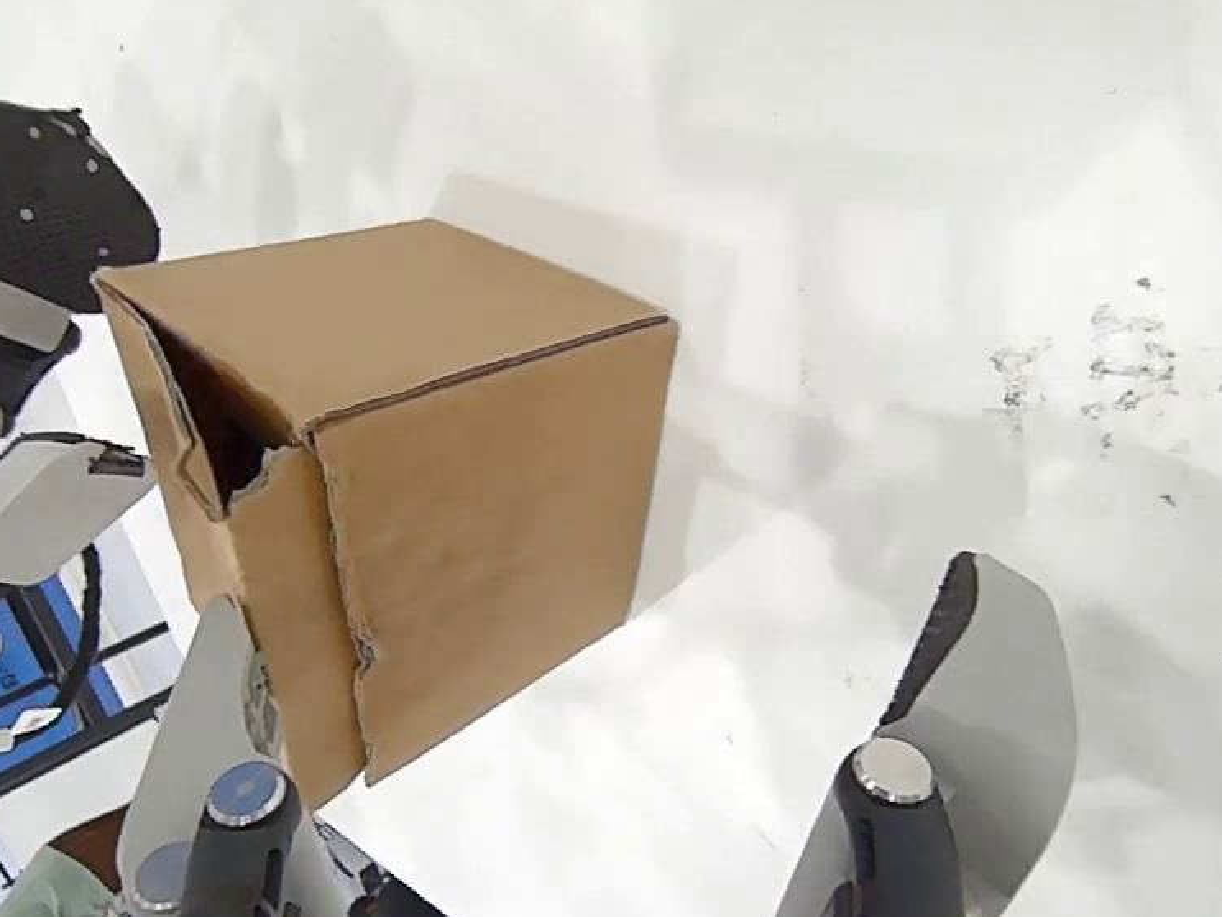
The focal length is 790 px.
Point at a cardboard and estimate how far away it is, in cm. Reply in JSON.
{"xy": [403, 437], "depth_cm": 12.0}
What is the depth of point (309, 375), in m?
0.116
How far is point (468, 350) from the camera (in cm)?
13.2
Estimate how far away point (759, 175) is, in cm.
13.1
